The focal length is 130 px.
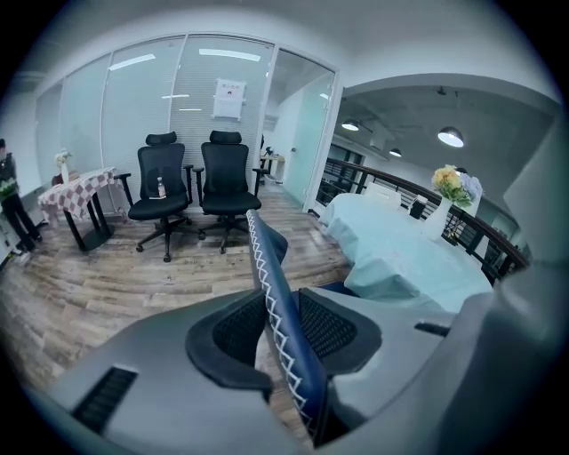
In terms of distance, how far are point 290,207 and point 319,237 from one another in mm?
942

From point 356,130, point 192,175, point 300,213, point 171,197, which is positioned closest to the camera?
point 171,197

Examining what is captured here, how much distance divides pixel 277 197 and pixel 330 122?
1693 millimetres

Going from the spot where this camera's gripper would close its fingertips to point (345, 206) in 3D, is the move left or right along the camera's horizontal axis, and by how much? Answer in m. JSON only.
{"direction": "right", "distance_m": 0.255}

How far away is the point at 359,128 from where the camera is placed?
3.643 meters

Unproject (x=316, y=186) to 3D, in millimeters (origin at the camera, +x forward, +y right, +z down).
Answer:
(2150, 542, -646)

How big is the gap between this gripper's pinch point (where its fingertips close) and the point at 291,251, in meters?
1.291

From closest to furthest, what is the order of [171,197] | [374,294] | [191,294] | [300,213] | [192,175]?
1. [374,294]
2. [191,294]
3. [171,197]
4. [192,175]
5. [300,213]

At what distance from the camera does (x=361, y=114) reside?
3.495m

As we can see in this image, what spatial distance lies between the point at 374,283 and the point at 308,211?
2.146m

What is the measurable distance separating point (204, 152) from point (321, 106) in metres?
1.844

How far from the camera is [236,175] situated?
4.298 feet

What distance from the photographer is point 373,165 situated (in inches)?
212.04

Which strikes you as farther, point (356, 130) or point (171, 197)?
point (356, 130)

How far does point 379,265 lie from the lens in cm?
27.1

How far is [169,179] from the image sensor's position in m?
1.081

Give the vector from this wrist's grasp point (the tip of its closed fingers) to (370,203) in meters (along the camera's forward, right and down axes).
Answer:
(0.564, 0.481, -0.172)

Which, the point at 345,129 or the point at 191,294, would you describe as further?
the point at 345,129

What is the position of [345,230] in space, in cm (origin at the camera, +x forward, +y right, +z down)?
(40.0, 19.5, 1.8)

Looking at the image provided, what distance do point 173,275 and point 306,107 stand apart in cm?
308.2

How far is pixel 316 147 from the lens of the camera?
1871mm

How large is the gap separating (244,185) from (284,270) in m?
0.969

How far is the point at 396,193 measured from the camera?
0.749 metres

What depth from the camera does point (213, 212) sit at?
0.999 meters

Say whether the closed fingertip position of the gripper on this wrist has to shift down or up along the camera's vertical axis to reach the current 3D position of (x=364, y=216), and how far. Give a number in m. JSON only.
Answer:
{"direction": "up", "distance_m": 0.086}

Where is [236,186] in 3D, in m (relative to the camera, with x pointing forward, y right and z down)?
(1.351, -0.494, -0.412)
